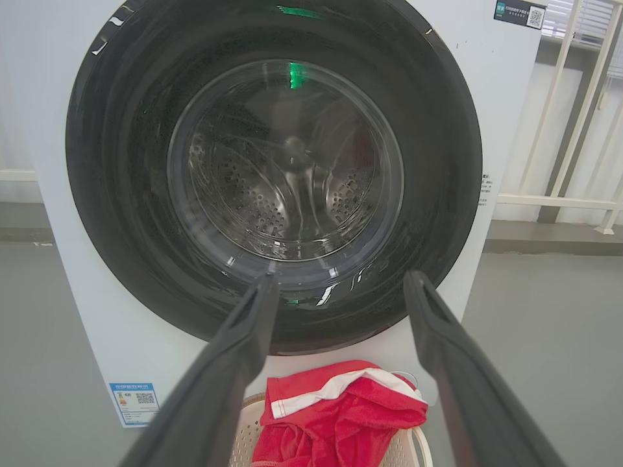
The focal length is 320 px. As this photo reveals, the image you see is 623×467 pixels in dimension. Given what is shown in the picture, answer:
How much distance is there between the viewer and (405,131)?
38.0cm

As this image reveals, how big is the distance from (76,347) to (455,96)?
973mm

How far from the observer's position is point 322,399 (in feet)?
1.580

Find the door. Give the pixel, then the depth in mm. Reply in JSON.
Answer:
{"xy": [274, 168], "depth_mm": 458}

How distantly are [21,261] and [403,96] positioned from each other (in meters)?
1.405

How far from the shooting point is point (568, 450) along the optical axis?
511 mm

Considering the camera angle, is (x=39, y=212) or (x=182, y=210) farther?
(x=39, y=212)

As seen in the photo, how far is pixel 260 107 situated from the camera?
415mm

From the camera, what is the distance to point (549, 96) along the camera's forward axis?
48.86 inches

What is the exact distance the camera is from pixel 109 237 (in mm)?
406

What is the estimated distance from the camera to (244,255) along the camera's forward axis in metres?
0.496

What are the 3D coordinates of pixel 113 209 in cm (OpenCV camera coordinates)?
(-22.8, -2.7, 39.4)

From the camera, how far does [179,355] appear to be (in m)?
0.522

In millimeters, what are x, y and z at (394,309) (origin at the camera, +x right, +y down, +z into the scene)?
(125, 114, 453)

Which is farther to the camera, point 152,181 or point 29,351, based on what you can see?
point 29,351

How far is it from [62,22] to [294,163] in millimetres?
283

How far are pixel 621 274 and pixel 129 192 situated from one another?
178.1 cm

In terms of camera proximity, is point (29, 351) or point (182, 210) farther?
point (29, 351)
